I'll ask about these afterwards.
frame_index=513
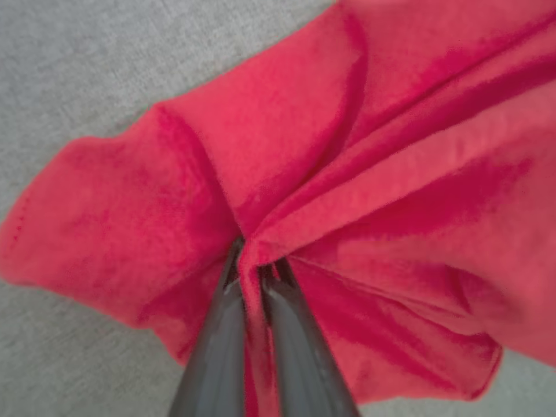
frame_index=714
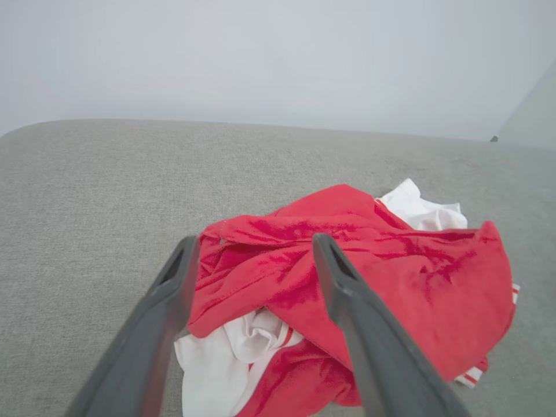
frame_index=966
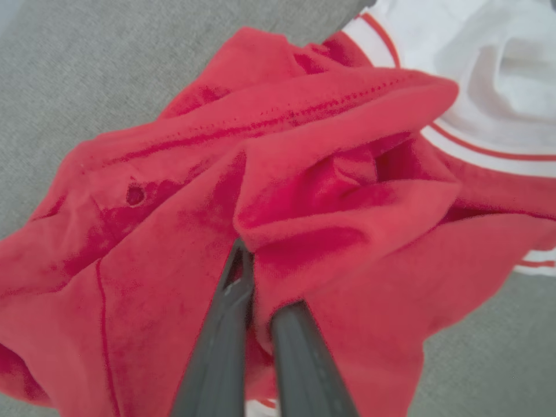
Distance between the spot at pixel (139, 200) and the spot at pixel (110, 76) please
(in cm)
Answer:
~8 cm.
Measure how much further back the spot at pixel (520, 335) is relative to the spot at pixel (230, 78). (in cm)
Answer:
~3 cm.
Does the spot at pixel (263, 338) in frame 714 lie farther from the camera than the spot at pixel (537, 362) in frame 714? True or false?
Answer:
False.
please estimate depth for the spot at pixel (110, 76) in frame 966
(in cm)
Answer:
~15 cm.
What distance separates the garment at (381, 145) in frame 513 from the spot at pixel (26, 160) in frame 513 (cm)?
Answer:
~11 cm.
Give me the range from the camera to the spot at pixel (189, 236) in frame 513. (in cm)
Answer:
~9 cm.
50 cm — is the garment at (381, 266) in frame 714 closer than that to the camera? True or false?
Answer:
True.
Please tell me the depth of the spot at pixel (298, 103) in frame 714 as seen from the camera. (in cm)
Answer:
~57 cm.
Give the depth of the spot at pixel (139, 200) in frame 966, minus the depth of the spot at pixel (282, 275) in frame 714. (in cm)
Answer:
-6 cm.
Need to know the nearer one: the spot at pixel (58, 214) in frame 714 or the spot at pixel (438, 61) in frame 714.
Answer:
The spot at pixel (58, 214) in frame 714.
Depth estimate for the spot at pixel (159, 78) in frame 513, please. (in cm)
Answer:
~9 cm.
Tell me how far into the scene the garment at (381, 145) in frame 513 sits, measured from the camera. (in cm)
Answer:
~10 cm.
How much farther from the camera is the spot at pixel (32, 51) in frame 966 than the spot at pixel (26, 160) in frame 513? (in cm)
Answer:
8 cm.
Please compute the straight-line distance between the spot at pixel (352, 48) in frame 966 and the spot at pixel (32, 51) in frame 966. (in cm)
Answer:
~19 cm.
